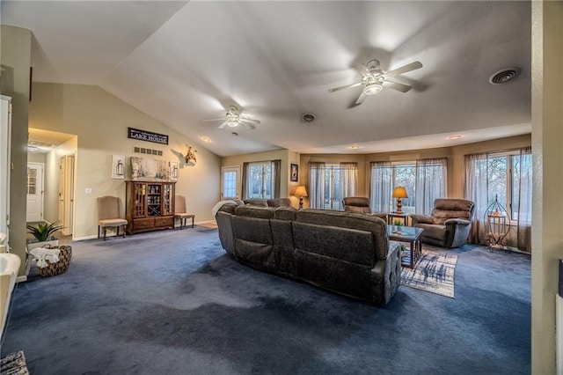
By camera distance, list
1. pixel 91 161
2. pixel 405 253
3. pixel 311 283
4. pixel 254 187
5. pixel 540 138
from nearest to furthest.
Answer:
pixel 540 138, pixel 311 283, pixel 405 253, pixel 91 161, pixel 254 187

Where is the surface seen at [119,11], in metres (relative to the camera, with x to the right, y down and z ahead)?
(-1.98, -2.15, 2.80)

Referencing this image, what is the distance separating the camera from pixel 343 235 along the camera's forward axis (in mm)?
2410

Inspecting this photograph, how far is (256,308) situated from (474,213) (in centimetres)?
538

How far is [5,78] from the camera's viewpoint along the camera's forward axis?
9.07 feet

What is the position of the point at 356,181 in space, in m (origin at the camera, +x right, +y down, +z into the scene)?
(2.28, -0.17, 6.98)

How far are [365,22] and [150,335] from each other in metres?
3.59

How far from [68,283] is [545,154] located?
441cm

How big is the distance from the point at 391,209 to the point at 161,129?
271 inches

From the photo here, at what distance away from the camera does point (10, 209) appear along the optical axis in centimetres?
282

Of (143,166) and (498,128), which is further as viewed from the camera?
(143,166)

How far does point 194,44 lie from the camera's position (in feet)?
10.9

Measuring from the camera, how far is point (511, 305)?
7.88 ft

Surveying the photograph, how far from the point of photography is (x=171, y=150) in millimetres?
6777

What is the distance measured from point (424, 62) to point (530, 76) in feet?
4.10

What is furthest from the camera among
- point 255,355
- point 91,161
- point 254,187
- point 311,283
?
point 254,187

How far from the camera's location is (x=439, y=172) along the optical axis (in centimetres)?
577

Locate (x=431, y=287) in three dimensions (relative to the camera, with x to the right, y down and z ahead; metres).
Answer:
(1.82, 1.21, 2.79)

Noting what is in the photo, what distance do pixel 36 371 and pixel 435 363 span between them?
2.66m

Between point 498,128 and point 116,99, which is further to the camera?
point 116,99

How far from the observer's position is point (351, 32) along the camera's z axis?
8.50 feet

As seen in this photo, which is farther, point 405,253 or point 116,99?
point 116,99

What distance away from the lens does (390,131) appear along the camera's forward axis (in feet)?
15.1
